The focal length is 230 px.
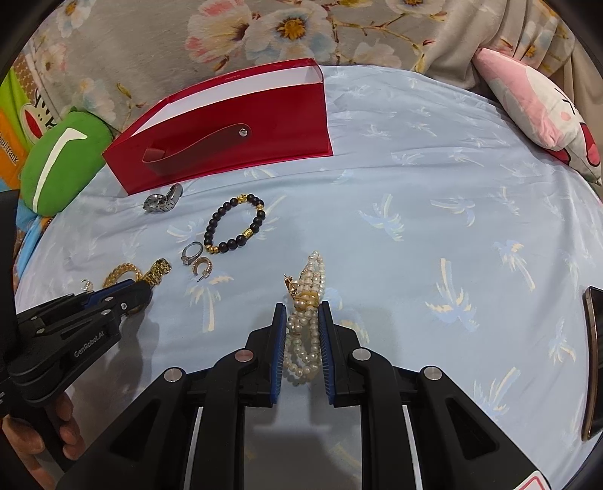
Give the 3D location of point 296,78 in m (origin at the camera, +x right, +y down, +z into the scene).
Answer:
(-0.014, -0.342, 0.363)

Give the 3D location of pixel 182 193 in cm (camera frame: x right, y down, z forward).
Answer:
(-15.0, -7.5, 25.7)

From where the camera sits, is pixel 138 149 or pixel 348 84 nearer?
pixel 138 149

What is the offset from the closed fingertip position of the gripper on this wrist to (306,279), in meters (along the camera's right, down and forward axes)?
(0.001, -0.021, 0.008)

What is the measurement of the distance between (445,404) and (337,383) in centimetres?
3.7

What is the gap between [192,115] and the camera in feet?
0.683

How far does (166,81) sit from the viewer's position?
41.3 cm

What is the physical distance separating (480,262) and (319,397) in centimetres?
15.6

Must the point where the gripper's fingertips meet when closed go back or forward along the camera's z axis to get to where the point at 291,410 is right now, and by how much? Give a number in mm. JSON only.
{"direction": "back", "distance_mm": 18}

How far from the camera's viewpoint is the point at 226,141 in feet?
0.774

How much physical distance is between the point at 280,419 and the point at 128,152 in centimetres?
34.6

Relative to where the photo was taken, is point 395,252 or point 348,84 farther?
point 348,84

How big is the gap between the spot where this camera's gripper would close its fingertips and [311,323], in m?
0.009

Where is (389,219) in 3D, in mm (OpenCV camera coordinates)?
(73, -28, 186)

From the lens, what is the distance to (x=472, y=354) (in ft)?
0.364

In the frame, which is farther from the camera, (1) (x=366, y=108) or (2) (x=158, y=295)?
(1) (x=366, y=108)

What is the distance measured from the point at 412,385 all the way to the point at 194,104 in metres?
0.556

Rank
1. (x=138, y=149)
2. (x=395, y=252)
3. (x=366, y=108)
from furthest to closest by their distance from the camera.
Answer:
(x=366, y=108)
(x=138, y=149)
(x=395, y=252)

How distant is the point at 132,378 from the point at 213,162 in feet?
0.824

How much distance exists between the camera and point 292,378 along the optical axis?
0.403 ft

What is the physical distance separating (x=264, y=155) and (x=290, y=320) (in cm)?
20.9

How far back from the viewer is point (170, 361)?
135 mm

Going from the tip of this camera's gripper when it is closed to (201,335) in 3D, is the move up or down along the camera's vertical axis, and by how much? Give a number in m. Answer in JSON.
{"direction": "down", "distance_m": 0.021}

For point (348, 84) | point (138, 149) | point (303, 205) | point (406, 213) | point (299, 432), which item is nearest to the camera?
point (299, 432)

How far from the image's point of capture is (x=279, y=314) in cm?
10.9

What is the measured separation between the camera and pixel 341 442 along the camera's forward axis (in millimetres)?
96

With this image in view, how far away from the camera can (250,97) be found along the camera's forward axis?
7.86 inches
